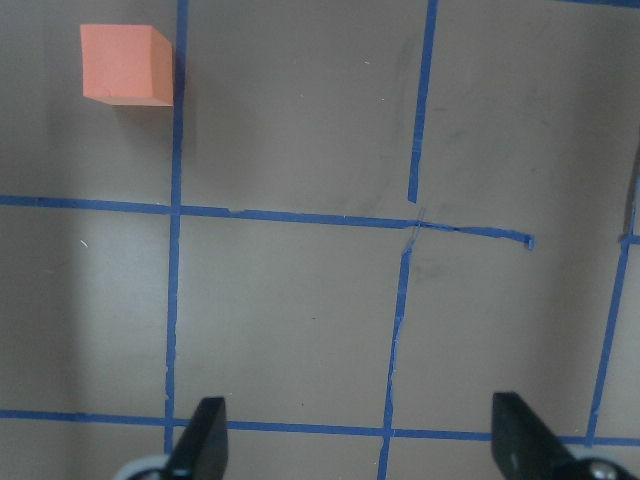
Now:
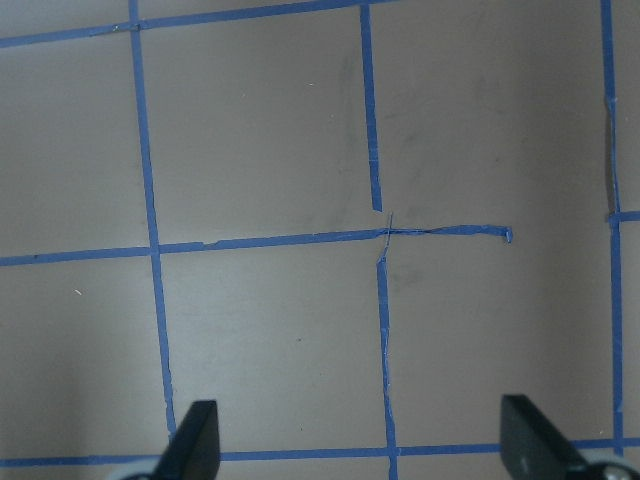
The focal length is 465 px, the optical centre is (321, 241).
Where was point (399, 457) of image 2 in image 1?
[392, 438]
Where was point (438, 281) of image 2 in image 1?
[457, 278]
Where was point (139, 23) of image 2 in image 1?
out of view
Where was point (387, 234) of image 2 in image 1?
[417, 226]
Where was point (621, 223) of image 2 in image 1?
[631, 245]
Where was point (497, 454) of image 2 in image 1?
[485, 444]
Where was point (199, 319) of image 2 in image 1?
[214, 287]
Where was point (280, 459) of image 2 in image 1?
[277, 431]
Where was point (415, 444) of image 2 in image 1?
[409, 427]
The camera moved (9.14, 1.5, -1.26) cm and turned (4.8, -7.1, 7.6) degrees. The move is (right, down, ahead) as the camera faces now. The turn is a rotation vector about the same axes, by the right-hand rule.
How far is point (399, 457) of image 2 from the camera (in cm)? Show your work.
Same point in image 1: (392, 438)
Lens distortion: small
Without the rotation = (392, 438) rotated by (-4.8, 7.1, -7.6) degrees = (487, 477)
Disparity in x = 487 - 399 = 88 px
Pixels from centre = 487 - 321 = 166 px
Depth = (focal length · move right - pixels from centre · move ahead) / disparity = (465 · 9.14 - 166 · (-1.26)) / 88 = (4250.1 - (-209.16)) / 88 = 4459.26 / 88 = 50.7 cm
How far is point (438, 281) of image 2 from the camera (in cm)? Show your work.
Same point in image 1: (457, 278)
Lens distortion: small
Without the rotation = (457, 278) rotated by (-4.8, 7.1, -7.6) degrees = (530, 297)
Disparity in x = 530 - 438 = 92 px
Pixels from centre = 530 - 321 = 209 px
Depth = (focal length · move right - pixels from centre · move ahead) / disparity = (465 · 9.14 - 209 · (-1.26)) / 92 = (4250.1 - (-263.34)) / 92 = 4513.44 / 92 = 49.1 cm
